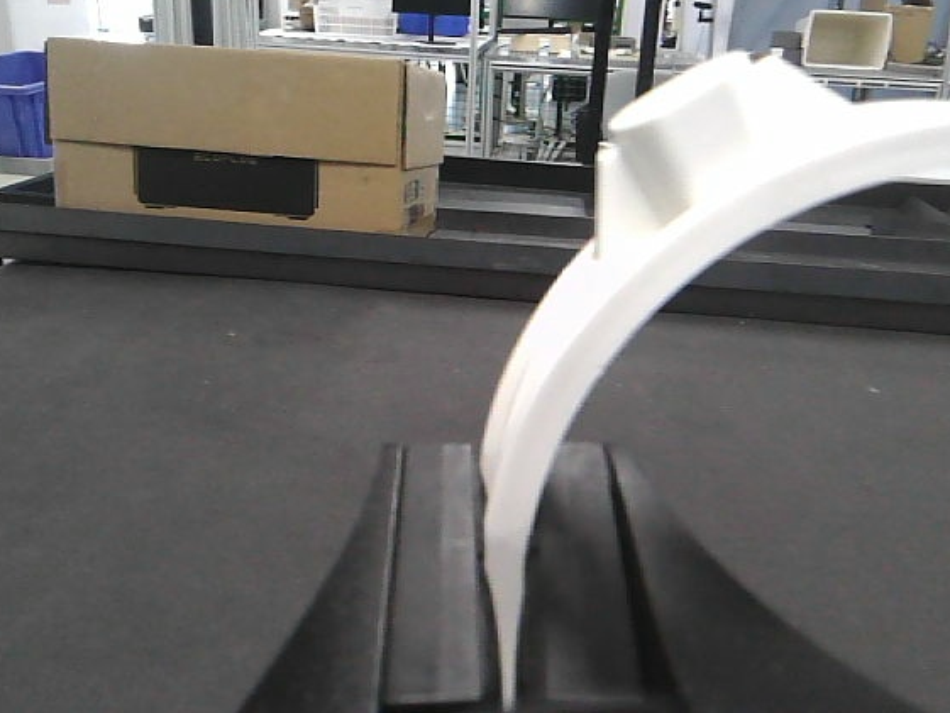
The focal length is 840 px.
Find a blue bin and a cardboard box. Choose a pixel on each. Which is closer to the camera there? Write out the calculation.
Blue bin: pixel (16, 124), depth: about 165.4 cm
Cardboard box: pixel (244, 116), depth: about 103.4 cm
Comparison: 103.4 < 165.4
Closer to the camera: cardboard box
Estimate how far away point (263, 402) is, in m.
0.787
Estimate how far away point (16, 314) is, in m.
0.954
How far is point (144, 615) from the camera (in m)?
0.529
